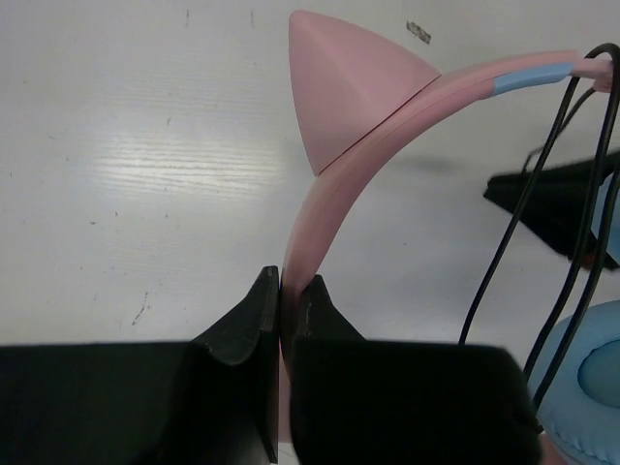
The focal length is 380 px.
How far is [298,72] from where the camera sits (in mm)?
126

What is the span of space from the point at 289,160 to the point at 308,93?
282 millimetres

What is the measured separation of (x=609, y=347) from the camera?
0.15m

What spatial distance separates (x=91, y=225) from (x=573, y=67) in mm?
417

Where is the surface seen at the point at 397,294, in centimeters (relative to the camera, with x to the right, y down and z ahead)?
(10.0, 6.7, 43.4)

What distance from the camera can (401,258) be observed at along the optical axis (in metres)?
0.43

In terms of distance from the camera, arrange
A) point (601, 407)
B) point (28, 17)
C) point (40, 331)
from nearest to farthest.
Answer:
point (601, 407) → point (28, 17) → point (40, 331)

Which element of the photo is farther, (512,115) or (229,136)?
(512,115)

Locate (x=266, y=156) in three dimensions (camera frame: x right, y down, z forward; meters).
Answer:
(-0.045, -0.084, 0.401)

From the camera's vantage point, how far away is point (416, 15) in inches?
15.70

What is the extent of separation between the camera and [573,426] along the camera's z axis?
0.466ft

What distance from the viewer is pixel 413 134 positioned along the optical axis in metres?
0.11

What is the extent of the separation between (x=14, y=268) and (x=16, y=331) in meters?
0.07

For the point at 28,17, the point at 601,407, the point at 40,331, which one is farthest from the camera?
the point at 40,331

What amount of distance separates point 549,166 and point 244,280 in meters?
0.37

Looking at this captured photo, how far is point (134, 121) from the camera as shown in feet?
1.26

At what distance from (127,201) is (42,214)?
0.09m

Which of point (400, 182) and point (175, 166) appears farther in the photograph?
point (400, 182)

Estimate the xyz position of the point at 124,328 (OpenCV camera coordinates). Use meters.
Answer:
(-0.201, 0.100, 0.409)

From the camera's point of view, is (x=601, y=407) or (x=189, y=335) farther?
(x=189, y=335)

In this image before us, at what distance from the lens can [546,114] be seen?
426 millimetres

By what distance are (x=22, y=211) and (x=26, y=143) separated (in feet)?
0.22

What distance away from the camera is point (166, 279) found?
407mm
